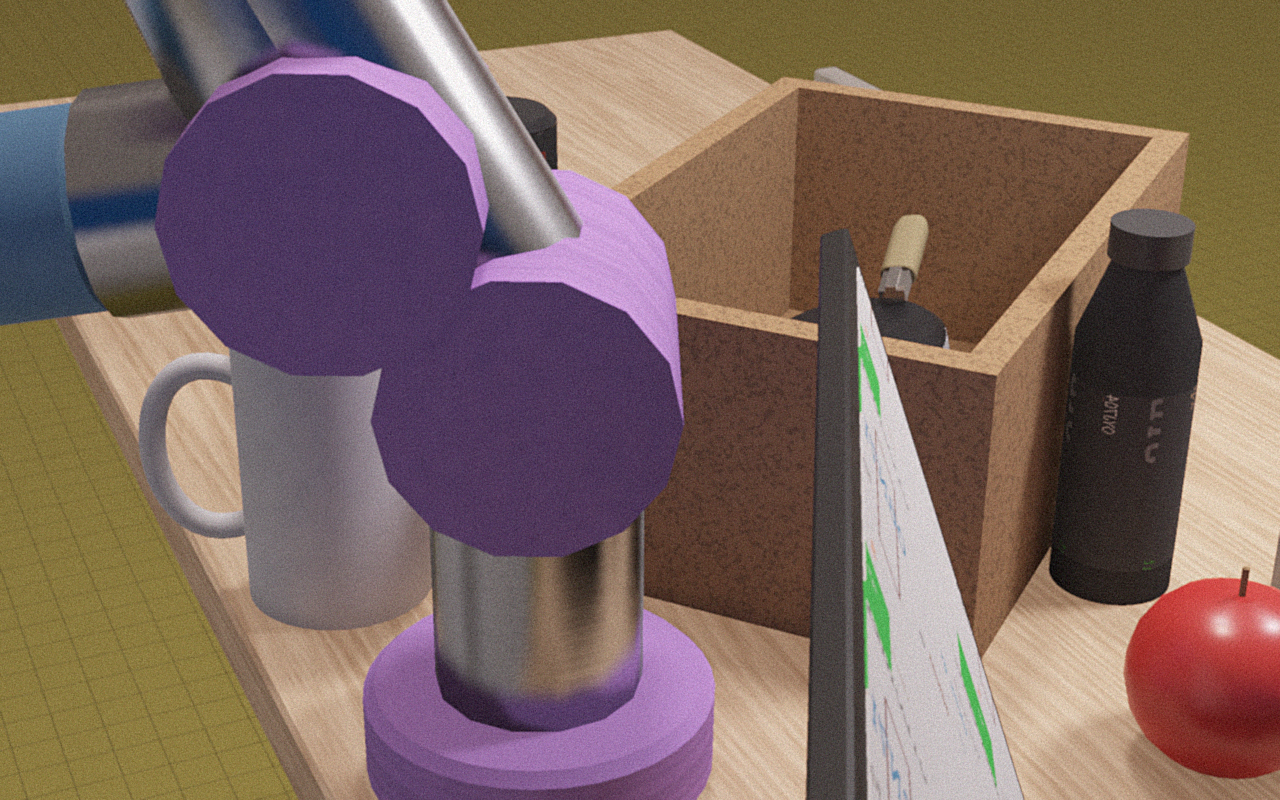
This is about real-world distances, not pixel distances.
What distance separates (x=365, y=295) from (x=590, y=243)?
7.3cm

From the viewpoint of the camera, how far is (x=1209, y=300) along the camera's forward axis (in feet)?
9.767

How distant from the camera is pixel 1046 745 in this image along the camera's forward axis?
2.216ft

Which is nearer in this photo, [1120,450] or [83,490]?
[1120,450]

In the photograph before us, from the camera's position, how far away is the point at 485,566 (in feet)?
1.961

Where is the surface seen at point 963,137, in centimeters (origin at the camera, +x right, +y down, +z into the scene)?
(15.3, -12.4, 94.0)

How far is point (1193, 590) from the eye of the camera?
2.139ft

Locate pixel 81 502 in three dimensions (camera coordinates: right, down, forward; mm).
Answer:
(-667, 122, 2369)

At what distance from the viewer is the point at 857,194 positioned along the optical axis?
0.976 meters

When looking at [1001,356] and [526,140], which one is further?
[1001,356]

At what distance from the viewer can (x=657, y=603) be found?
0.758 m

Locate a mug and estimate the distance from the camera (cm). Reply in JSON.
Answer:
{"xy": [300, 494], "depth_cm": 71.5}

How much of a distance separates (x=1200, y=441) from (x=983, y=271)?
13.8 cm

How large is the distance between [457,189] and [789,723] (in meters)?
0.252

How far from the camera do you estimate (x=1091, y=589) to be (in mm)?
759

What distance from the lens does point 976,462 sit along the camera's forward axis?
26.64 inches

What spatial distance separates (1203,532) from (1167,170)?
0.167m

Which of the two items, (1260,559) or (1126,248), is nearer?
(1126,248)
